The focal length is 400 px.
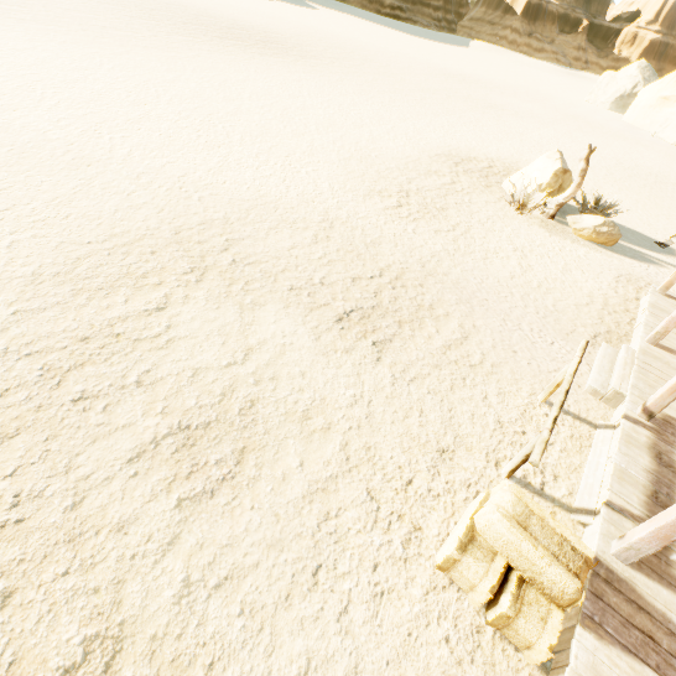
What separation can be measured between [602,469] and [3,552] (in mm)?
6893

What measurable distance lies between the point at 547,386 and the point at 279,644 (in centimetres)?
509

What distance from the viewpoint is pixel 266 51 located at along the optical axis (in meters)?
24.0

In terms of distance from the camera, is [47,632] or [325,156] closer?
[47,632]

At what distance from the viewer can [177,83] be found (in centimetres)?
1485

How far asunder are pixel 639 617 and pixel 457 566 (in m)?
1.77

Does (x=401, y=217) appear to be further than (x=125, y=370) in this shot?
Yes

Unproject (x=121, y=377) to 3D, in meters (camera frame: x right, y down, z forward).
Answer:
(-2.78, 0.49, 5.04)

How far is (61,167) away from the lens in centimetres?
837

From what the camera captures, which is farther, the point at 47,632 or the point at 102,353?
the point at 102,353

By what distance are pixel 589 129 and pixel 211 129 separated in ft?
97.1

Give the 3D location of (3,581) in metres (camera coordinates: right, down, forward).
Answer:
(-2.84, 2.05, 3.39)

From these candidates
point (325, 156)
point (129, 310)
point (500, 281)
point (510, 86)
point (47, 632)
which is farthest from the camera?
point (510, 86)

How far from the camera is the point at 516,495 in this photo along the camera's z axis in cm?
419

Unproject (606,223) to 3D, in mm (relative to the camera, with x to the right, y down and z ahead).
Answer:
(8041, -3471, 11972)

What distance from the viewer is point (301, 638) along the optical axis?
3630 millimetres

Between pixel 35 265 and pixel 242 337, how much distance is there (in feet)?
11.5

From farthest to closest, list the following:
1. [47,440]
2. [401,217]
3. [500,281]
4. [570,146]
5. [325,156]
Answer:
[570,146] > [325,156] > [401,217] > [500,281] > [47,440]

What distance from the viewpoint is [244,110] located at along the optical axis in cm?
1418

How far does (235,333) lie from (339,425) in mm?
2137

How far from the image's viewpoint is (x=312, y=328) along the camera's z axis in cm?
653

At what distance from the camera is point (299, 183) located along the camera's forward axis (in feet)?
34.6

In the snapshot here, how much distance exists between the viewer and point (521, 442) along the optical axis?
584 centimetres
